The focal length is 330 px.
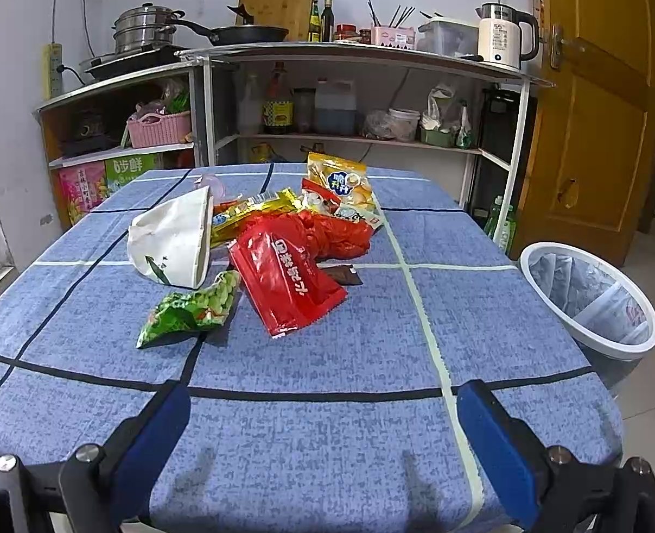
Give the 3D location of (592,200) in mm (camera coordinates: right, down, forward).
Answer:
(1144, -306, 1087)

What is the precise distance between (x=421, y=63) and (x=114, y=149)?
1109 millimetres

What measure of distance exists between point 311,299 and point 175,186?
411 millimetres

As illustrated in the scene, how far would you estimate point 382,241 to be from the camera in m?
0.373

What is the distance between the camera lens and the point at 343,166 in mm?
455

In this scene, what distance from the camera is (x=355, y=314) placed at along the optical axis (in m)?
0.261

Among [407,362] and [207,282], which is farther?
[207,282]

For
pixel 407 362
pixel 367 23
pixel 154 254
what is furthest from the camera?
pixel 367 23

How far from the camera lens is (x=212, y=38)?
888 mm

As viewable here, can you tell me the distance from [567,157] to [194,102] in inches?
53.04

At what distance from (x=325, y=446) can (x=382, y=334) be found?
103mm

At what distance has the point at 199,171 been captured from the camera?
23.53 inches

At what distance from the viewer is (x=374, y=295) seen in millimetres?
284

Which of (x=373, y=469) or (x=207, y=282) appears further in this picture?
(x=207, y=282)

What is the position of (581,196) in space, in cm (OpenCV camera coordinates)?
(106.7, -31.2, 108.3)

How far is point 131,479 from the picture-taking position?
0.060m

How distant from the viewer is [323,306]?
0.263m

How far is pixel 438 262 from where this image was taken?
340 mm

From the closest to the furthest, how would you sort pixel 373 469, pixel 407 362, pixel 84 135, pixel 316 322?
pixel 373 469 → pixel 407 362 → pixel 316 322 → pixel 84 135

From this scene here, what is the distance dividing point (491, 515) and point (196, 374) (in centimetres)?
20.0

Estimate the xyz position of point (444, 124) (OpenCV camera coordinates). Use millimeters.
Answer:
(456, -562, 1170)

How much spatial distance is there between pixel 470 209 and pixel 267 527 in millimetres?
1518

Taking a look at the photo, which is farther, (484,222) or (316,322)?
(484,222)
